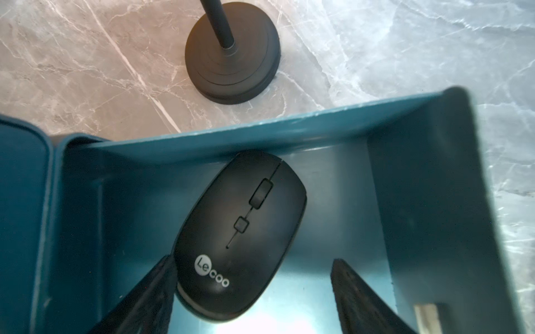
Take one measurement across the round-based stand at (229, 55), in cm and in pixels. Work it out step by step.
Actual size ≈ 11.1 cm
Opposite edges: (190, 77), (276, 30)
Apparent size = sqrt((276 - 190)^2 + (77 - 30)^2) = 98 px
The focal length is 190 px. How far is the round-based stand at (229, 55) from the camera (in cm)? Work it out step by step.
Depth = focal length * actual size / apparent size = 190 * 11.1 / 98 = 21.5 cm
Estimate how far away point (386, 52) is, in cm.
20.5
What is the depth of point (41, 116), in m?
0.261
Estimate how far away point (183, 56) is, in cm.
24.1
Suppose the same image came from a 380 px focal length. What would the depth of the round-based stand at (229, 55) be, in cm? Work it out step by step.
Depth = focal length * actual size / apparent size = 380 * 11.1 / 98 = 43.0 cm
